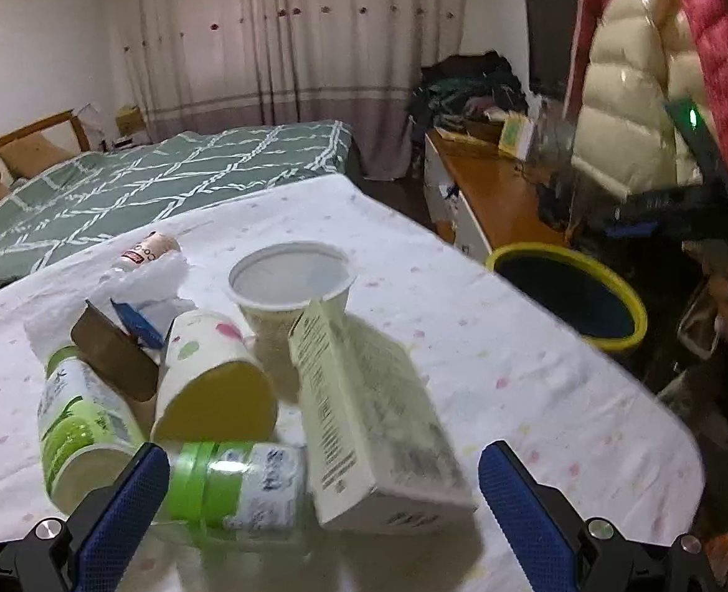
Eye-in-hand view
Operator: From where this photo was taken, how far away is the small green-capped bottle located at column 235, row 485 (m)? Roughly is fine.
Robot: 0.13 m
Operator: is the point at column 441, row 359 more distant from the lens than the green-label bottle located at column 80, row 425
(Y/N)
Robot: Y
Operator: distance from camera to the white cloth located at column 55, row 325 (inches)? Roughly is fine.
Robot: 8 in
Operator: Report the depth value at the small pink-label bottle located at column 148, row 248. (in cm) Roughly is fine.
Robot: 33 cm
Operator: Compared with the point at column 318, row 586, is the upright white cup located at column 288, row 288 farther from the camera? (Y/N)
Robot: Y
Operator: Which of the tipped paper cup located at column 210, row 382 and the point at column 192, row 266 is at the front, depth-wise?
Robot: The tipped paper cup located at column 210, row 382
